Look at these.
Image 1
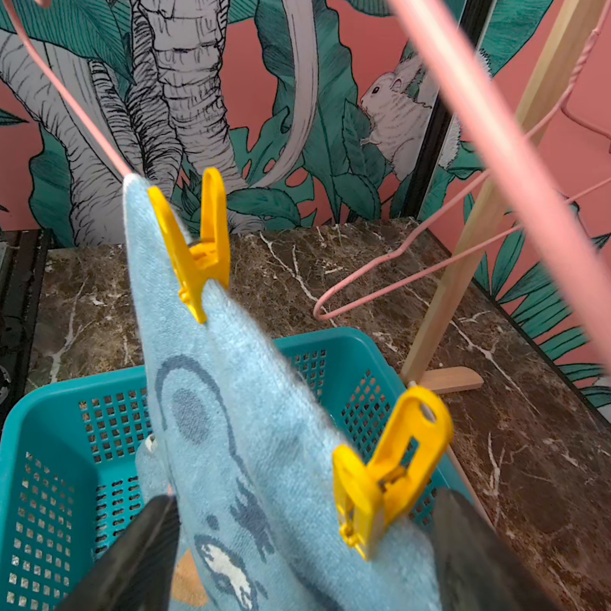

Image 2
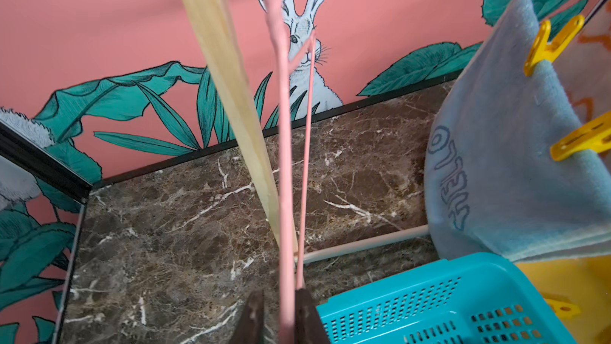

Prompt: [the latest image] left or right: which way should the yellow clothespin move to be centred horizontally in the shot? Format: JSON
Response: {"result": "left"}

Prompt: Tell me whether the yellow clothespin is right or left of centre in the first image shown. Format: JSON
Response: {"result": "left"}

